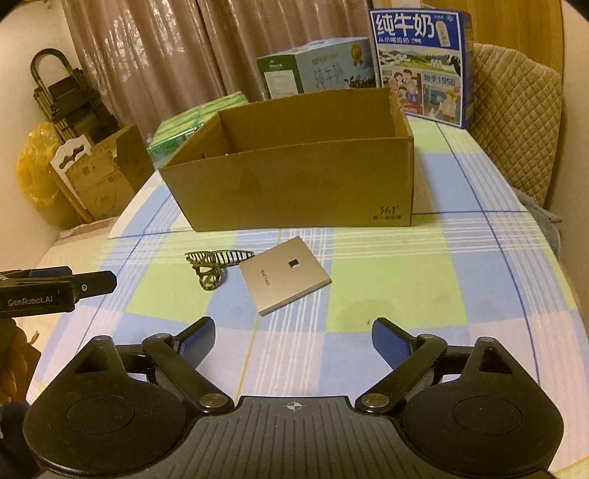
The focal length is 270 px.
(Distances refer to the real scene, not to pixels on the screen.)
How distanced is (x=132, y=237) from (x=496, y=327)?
1.966 feet

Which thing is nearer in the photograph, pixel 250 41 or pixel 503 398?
pixel 503 398

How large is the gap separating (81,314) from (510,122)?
1.078 m

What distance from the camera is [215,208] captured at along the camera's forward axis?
384 millimetres

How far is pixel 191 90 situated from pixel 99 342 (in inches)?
69.15

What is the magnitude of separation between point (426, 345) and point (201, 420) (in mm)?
73

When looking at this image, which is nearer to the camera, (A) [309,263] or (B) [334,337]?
(B) [334,337]

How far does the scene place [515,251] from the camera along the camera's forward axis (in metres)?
0.266

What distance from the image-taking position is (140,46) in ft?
3.635

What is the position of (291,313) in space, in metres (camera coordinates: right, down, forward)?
(-0.002, 0.062, 0.293)

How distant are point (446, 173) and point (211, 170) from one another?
0.368m

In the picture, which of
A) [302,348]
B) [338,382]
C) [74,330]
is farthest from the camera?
[74,330]

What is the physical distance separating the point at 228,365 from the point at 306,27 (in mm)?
1508

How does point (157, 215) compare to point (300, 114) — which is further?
point (157, 215)

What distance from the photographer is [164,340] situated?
0.295ft

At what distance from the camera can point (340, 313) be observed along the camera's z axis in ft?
0.916

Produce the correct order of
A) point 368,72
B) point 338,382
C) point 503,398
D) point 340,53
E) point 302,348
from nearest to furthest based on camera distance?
point 503,398
point 338,382
point 302,348
point 340,53
point 368,72

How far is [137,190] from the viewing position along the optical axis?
114.5 cm

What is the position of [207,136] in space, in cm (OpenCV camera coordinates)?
(-15.3, -21.2, 44.3)

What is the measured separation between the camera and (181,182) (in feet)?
1.166

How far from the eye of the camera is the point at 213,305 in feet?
1.067

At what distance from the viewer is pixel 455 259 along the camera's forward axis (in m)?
0.287

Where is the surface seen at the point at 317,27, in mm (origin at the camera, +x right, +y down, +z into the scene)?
(117, -1146, 1036)
